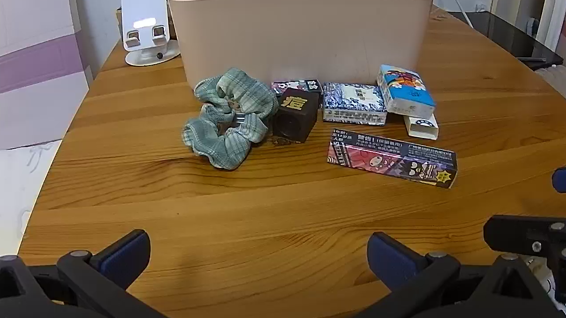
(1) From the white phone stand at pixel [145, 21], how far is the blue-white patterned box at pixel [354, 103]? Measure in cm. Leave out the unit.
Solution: 31.0
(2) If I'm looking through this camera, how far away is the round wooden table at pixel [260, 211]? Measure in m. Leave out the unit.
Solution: 0.249
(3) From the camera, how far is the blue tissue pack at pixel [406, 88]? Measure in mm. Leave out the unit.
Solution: 302
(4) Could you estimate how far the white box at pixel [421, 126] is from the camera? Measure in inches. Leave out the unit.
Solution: 11.8
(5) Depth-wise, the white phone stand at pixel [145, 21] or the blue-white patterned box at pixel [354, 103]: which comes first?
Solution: blue-white patterned box
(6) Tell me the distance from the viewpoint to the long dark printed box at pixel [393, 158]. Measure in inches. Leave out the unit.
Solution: 10.1
